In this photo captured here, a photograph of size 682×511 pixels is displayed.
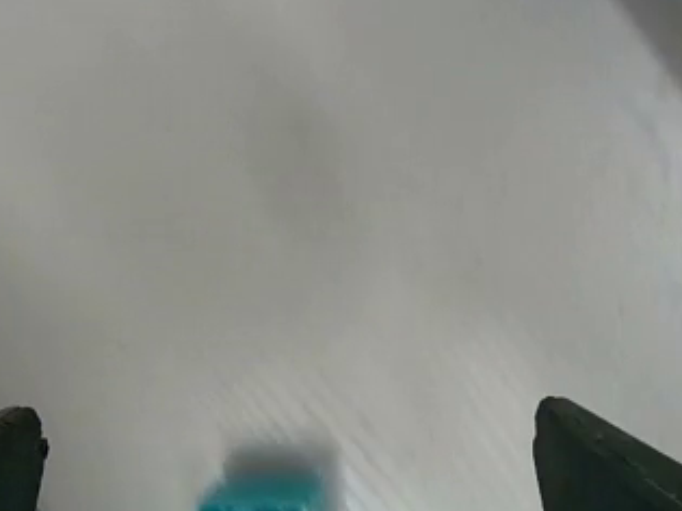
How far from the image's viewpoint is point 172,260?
237 mm

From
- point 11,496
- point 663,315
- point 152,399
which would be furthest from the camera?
point 152,399

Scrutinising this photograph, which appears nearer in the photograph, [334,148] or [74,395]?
[334,148]

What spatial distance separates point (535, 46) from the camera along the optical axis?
8.53 inches

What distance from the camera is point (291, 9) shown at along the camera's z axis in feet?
0.734

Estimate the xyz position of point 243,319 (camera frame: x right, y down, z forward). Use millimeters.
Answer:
(-27, 18, 237)

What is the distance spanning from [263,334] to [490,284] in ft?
0.207

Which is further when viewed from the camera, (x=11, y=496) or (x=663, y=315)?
(x=663, y=315)

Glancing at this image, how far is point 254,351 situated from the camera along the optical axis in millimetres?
237

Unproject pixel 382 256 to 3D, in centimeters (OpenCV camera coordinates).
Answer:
(1.1, 0.1, 22.9)

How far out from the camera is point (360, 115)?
22.5cm

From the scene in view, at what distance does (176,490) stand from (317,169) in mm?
102

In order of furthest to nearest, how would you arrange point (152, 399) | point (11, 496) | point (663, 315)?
point (152, 399)
point (663, 315)
point (11, 496)

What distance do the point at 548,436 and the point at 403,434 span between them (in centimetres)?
9.7

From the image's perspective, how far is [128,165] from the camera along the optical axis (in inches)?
9.28

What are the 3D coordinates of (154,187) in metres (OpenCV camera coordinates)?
(-0.051, -0.018, 0.235)

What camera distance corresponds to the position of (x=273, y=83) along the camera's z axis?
8.94 inches

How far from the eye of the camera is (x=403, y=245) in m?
0.228

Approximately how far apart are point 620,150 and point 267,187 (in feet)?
0.297

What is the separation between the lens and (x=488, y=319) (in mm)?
227

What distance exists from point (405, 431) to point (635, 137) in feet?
0.318

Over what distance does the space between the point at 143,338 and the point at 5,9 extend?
0.098m

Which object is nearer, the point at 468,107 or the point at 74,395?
the point at 468,107
